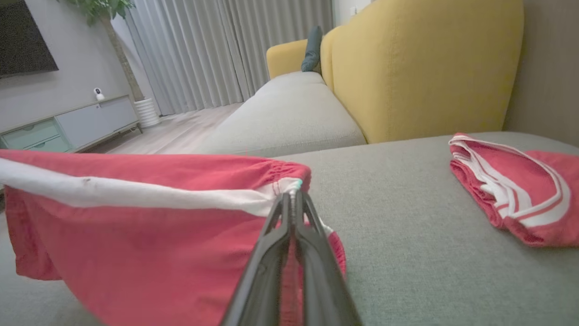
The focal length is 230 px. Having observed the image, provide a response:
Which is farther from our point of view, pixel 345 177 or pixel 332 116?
pixel 332 116

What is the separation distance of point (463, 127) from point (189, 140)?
2.241m

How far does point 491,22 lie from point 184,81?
4.125m

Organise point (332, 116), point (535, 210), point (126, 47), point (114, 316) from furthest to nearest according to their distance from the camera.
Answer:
1. point (126, 47)
2. point (332, 116)
3. point (535, 210)
4. point (114, 316)

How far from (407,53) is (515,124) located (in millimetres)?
315

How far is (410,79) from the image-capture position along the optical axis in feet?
1.701

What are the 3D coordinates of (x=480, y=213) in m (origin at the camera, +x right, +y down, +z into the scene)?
(0.202, 0.053, 0.232)

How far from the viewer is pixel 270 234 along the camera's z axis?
0.250 feet

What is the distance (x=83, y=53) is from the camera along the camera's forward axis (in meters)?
2.628

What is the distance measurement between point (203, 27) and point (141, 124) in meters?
1.686

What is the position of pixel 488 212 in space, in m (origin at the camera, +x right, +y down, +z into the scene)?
(0.204, 0.051, 0.225)

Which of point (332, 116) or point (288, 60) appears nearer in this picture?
point (332, 116)

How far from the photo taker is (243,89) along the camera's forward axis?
3.878m

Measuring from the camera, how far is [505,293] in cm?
16.0

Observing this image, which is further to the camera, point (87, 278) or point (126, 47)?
point (126, 47)

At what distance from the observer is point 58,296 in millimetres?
232

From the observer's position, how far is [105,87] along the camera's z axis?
2859 mm

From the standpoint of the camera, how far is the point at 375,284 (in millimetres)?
184

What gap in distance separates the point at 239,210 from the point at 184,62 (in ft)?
14.013

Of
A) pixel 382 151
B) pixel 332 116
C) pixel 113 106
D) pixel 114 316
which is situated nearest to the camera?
pixel 114 316

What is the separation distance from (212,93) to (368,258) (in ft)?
13.549

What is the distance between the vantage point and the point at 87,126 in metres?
2.247

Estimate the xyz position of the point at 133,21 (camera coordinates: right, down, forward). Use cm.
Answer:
(-231.6, -210.5, 347.2)
